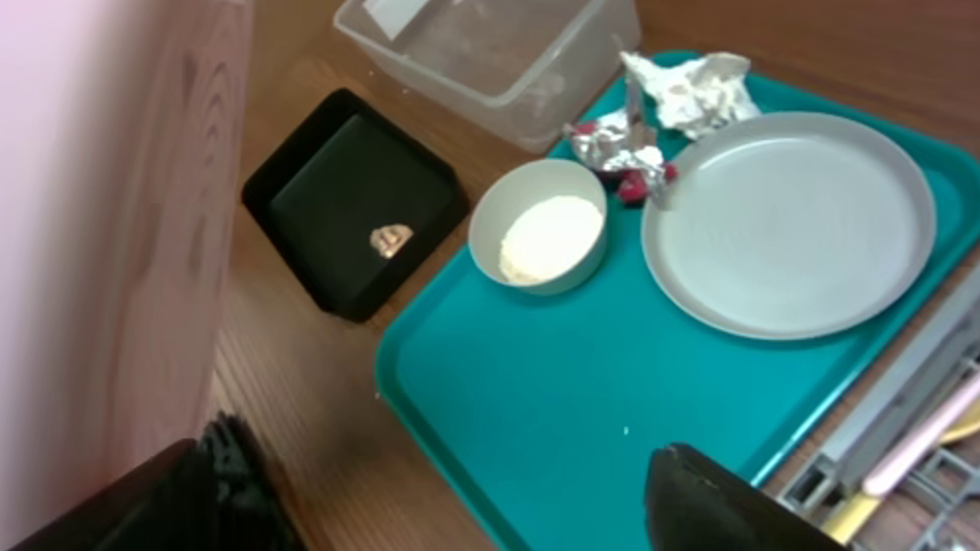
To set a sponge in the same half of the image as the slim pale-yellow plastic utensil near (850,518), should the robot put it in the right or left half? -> right
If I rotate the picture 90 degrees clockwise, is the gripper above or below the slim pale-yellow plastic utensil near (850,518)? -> above
